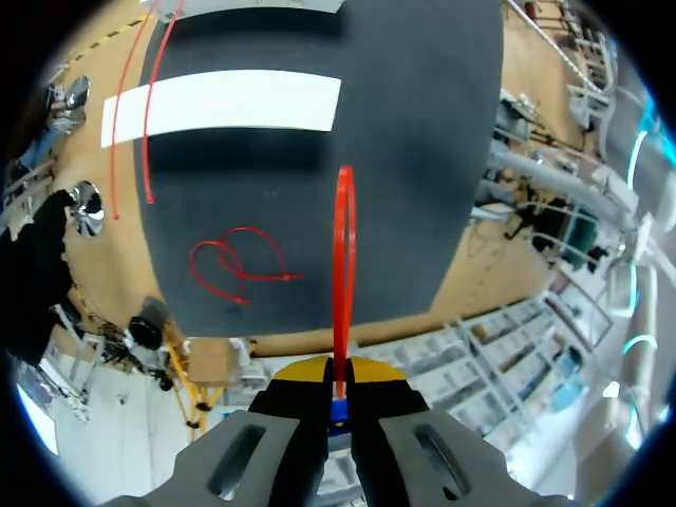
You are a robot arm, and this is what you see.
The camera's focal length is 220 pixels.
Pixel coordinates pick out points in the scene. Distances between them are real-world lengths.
The Euclidean distance from pixel (436, 216) to pixel (332, 106) measures 34.1 cm.
In the comparison between pixel (451, 85) and pixel (332, 106), the closer to the camera is pixel (332, 106).
Of pixel (227, 354) and pixel (296, 241), nearest the camera position is pixel (296, 241).
The real-world distance between pixel (296, 241) and pixel (227, 354) is approximately 112.5 cm.
The camera's distance to pixel (436, 216) comes out to 44.7 cm.
As the crow flies, pixel (225, 321) to pixel (416, 292) is 47.1 cm.
